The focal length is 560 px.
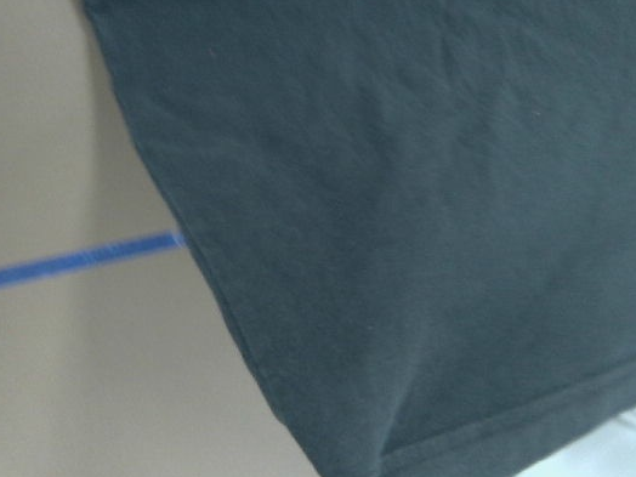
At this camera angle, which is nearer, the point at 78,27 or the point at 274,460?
the point at 78,27

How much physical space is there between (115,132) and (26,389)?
0.147 meters

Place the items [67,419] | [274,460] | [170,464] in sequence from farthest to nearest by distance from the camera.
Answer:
[274,460] > [170,464] > [67,419]

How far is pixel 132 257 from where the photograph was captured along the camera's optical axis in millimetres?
315

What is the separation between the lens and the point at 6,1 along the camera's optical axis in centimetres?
27.2

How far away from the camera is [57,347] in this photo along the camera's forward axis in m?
0.309

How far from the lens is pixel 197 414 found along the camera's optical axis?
34.8 centimetres

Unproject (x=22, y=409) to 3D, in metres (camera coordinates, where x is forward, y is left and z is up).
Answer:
(0.307, 0.161, -0.093)

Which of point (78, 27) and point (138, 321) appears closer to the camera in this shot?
point (78, 27)

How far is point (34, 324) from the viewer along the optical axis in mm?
302

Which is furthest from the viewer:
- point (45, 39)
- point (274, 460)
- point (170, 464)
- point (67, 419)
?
point (274, 460)

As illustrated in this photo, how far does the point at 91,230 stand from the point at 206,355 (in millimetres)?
100

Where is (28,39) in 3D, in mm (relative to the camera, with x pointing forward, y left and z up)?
(279, 144, 99)

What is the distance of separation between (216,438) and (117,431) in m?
0.060

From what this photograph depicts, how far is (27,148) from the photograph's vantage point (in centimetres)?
28.7

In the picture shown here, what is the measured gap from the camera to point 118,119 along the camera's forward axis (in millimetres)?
302

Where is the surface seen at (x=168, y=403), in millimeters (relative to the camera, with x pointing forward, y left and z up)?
(340, 90, -99)

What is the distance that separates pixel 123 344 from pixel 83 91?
140 mm

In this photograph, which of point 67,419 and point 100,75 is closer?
point 100,75

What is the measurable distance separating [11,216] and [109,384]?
108 mm

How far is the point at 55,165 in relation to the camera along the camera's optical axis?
29.3 centimetres

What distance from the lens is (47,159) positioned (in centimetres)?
29.1

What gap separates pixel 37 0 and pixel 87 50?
0.032m
